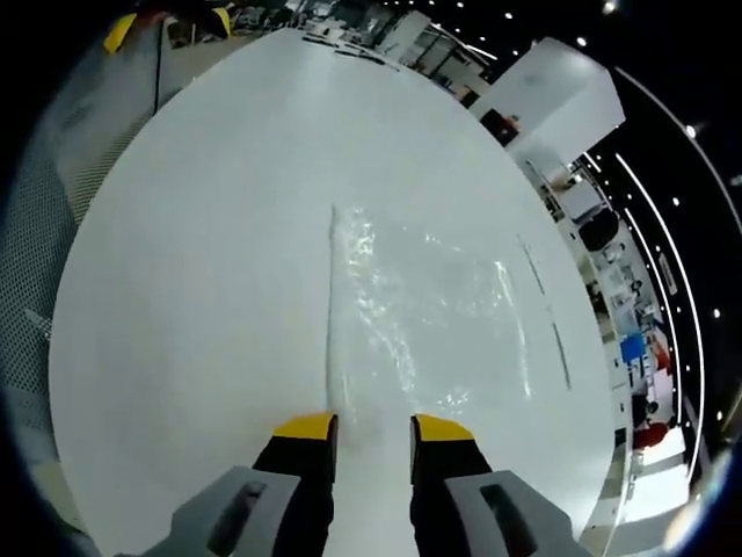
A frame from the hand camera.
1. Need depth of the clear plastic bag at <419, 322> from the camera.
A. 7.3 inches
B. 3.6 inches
A.
